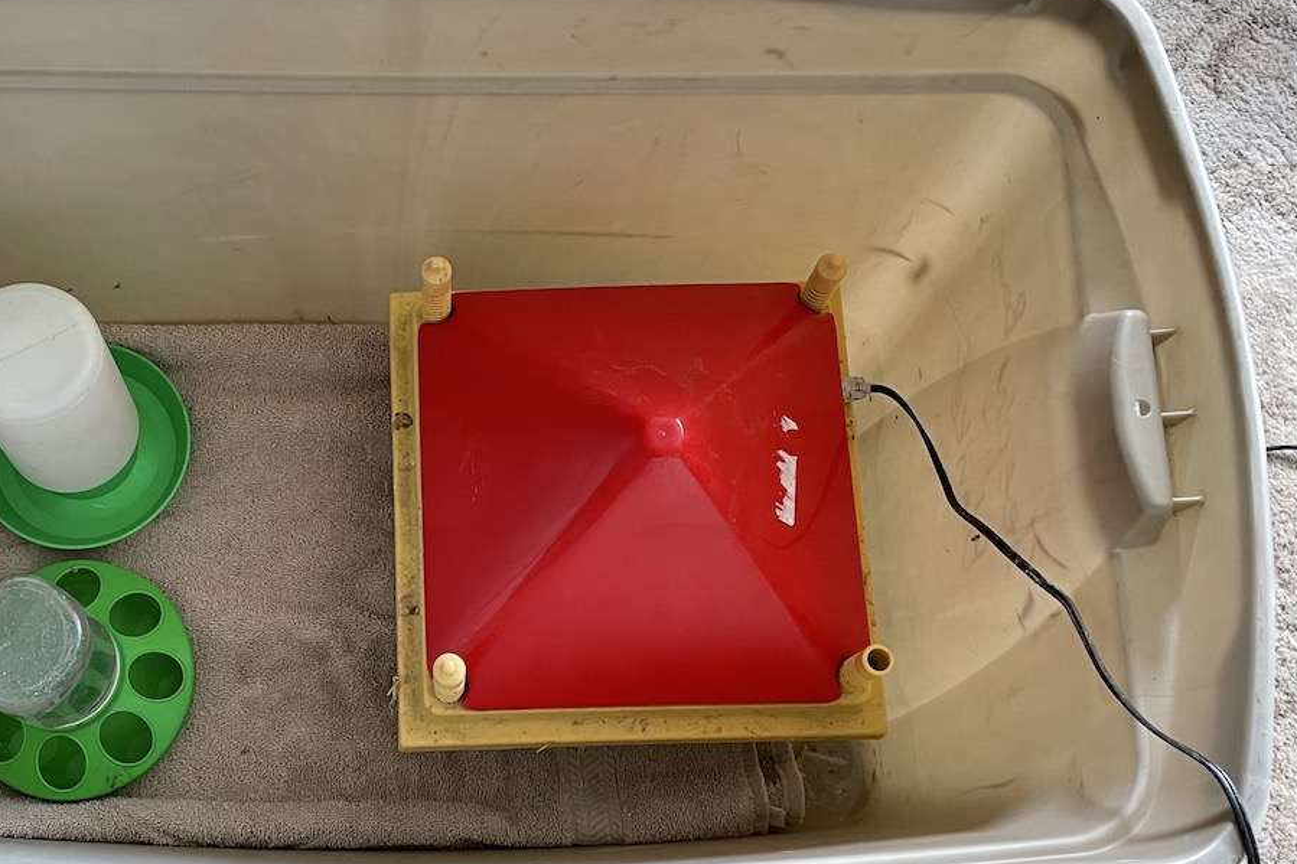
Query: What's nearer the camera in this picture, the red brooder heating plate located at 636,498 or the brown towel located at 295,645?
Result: the red brooder heating plate
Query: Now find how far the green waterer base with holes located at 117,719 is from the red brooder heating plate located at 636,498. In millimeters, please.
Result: 385 millimeters
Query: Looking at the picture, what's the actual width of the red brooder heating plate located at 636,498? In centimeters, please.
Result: 29.7 centimeters
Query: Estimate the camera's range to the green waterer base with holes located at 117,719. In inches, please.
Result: 45.7 inches
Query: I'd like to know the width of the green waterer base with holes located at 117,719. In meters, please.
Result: 0.160 meters
